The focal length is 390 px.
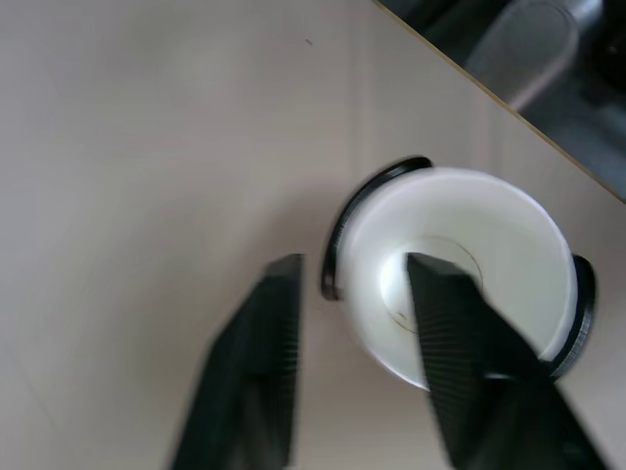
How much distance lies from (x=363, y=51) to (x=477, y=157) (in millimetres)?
108

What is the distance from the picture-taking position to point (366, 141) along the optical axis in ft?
0.85

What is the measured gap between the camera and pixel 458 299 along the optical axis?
0.08 meters

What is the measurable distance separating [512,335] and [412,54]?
243 mm

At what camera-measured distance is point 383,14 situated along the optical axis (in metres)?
0.27

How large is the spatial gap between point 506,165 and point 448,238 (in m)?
0.11

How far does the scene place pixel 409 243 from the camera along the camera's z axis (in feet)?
0.55

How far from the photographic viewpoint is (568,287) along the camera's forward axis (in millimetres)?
137

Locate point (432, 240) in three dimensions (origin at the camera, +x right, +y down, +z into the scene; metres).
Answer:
(0.053, 0.002, 0.172)

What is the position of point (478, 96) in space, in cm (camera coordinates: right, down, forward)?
(11.0, -9.3, 25.3)

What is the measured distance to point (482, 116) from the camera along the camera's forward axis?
0.824 ft

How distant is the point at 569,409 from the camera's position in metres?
0.06

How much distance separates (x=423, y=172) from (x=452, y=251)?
0.04 metres

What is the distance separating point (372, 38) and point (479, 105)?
0.09 metres

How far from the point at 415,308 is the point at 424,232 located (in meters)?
0.08

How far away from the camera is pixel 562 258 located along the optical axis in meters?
0.14

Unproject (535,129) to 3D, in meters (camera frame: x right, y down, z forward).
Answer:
(0.143, -0.069, 0.245)

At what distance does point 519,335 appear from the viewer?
0.231 ft
